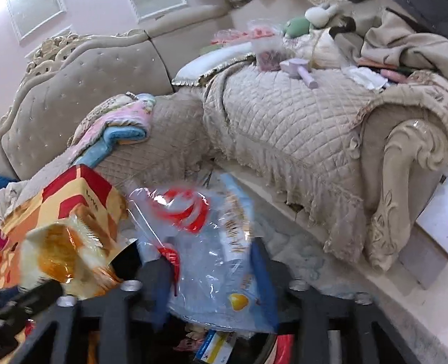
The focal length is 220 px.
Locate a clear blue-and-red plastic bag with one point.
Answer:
(202, 231)

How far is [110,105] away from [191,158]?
543 millimetres

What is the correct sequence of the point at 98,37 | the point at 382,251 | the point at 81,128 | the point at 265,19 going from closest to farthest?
1. the point at 382,251
2. the point at 265,19
3. the point at 81,128
4. the point at 98,37

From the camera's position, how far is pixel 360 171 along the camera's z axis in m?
0.452

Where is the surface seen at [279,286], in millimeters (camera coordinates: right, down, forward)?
(22, 41, 78)

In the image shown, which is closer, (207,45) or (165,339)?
(165,339)

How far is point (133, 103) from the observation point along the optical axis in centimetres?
102.1

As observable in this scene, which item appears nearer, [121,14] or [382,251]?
[382,251]

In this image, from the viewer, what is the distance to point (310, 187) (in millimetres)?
619

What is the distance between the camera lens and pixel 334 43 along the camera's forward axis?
2.240 feet

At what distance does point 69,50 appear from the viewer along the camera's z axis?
1.170 meters

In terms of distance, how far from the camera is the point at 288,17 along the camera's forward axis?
1.064 meters

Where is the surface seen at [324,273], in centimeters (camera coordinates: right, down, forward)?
(31.6, 27.9, 59.3)

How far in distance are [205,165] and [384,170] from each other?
0.967 m

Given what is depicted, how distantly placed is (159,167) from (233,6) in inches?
65.93

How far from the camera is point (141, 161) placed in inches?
40.73

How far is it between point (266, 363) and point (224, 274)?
93mm

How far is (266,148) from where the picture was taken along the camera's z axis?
2.541 feet
